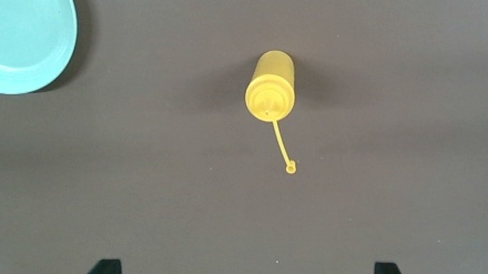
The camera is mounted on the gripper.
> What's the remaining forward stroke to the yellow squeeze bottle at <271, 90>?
25.0cm
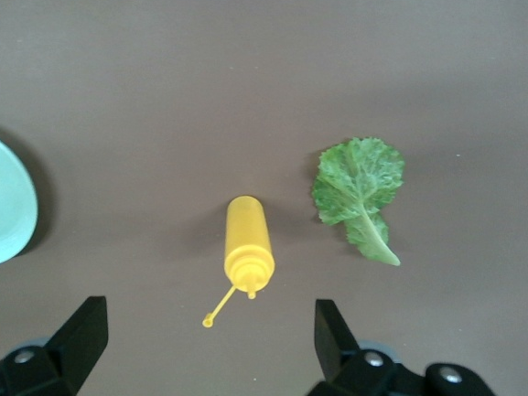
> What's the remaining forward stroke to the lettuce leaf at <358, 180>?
27.8cm
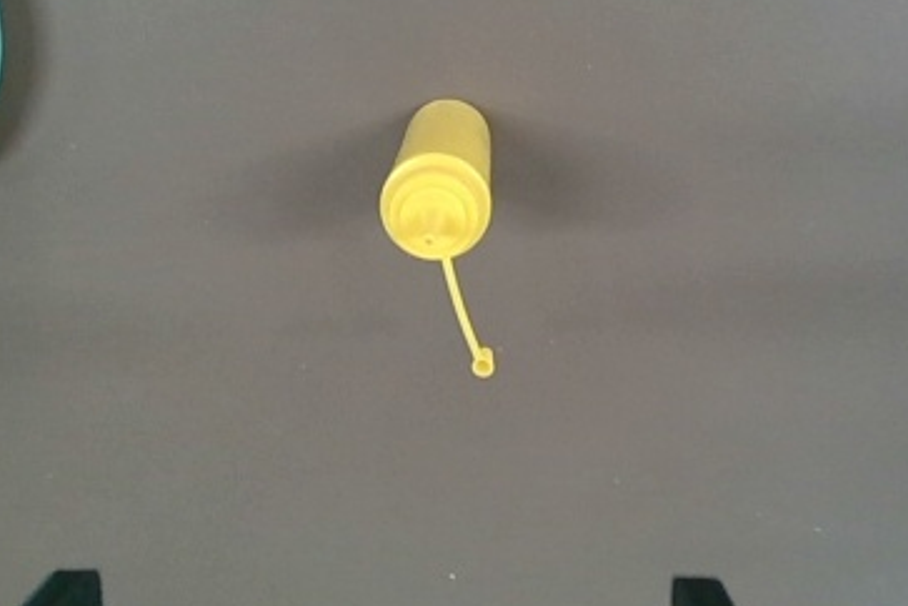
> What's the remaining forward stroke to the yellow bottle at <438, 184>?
25.1cm
